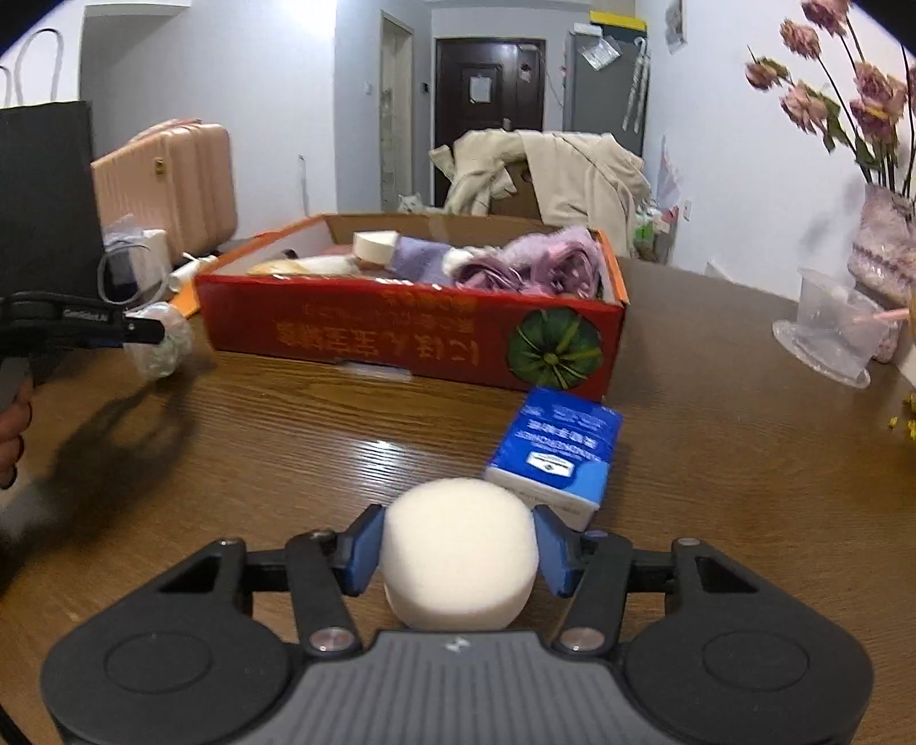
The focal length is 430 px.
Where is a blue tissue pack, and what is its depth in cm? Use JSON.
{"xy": [559, 453], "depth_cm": 19.2}
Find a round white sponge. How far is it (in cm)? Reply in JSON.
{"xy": [461, 551], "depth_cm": 11.4}
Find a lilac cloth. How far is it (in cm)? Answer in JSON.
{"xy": [415, 258], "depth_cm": 37.6}
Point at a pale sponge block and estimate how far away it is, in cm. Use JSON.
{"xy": [375, 247], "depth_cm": 35.9}
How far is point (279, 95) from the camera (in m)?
2.039
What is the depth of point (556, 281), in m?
0.338
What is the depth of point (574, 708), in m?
0.042
